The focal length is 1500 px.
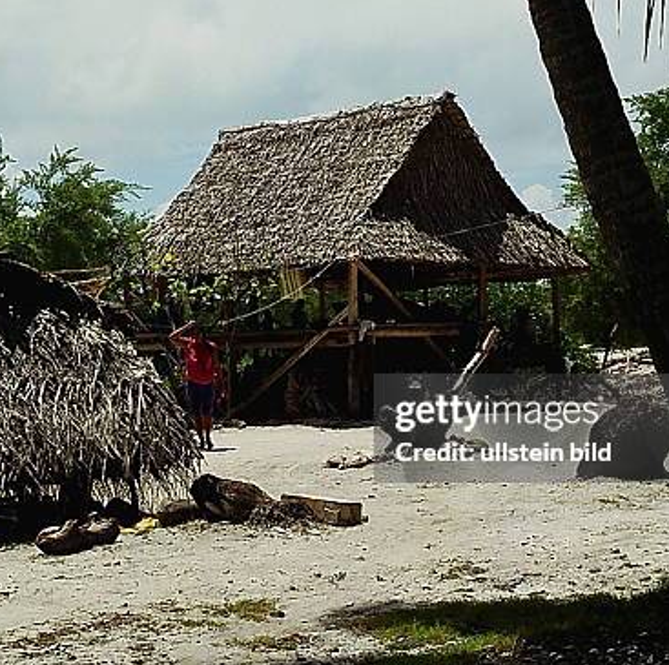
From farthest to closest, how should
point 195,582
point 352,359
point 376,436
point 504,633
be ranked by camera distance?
point 352,359, point 376,436, point 195,582, point 504,633

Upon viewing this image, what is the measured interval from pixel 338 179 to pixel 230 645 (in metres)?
15.9

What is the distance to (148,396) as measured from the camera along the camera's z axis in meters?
11.4

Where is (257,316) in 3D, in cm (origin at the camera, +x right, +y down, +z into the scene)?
(-114, -24, 2231)

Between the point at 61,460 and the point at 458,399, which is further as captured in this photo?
the point at 458,399

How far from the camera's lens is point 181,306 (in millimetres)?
21991

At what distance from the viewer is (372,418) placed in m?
21.0

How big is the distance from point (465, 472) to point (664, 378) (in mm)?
7361

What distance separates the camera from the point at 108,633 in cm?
757

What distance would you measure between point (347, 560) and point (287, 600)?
50.4 inches

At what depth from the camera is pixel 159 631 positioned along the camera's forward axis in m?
7.61

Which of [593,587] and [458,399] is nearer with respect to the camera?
[593,587]

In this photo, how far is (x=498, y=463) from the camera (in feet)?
47.7

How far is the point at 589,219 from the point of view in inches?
1071

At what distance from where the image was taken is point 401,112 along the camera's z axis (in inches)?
921

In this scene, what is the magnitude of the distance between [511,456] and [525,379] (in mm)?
5127

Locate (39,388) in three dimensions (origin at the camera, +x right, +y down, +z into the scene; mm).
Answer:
(-2120, 407, 10771)

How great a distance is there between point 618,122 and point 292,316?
1667 cm

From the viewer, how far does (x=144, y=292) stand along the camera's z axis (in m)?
22.9

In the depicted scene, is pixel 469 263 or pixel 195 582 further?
pixel 469 263

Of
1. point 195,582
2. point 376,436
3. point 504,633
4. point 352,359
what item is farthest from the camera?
point 352,359

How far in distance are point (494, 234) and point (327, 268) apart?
355 cm

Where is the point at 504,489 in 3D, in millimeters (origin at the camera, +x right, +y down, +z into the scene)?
(1421, 1312, 12809)
